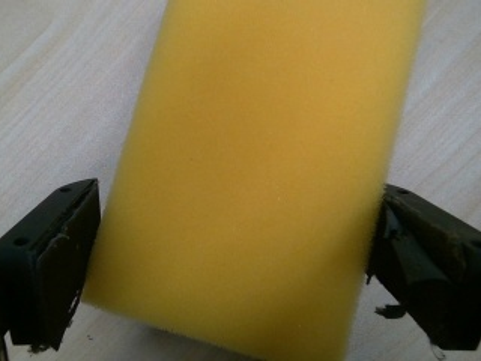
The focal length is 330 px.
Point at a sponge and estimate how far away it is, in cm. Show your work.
Location: (230, 251)
Endpoints: (130, 130), (381, 188)
Size in pixels = √((381 - 130)² + (188 - 130)²) = 258 px
Actual size ≈ 6.8 cm
Distance from the camera = focal length × actual size / size in pixels = 330 × 6.8 / 258 = 8.7 cm
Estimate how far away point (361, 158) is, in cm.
8.2
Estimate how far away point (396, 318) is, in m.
0.113
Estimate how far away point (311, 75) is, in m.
0.083
